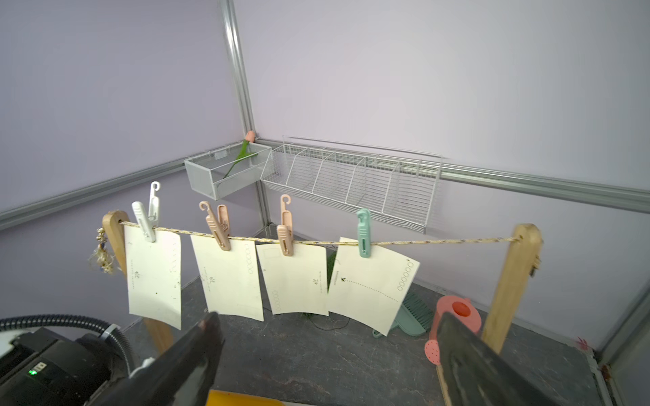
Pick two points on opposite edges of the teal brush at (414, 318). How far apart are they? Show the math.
True size ~ 11.4 cm
Opposite edges: (407, 334), (422, 300)
Size in pixels = sqrt((422 - 407)**2 + (334 - 300)**2) = 37 px
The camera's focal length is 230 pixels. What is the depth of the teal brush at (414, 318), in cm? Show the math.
Depth = focal length * true size / size in pixels = 230 * 11.4 / 37 = 70.9 cm
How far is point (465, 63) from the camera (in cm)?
48.9
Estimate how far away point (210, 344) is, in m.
0.090
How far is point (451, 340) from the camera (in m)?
0.091
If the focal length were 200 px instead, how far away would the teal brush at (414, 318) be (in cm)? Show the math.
Depth = focal length * true size / size in pixels = 200 * 11.4 / 37 = 61.6 cm
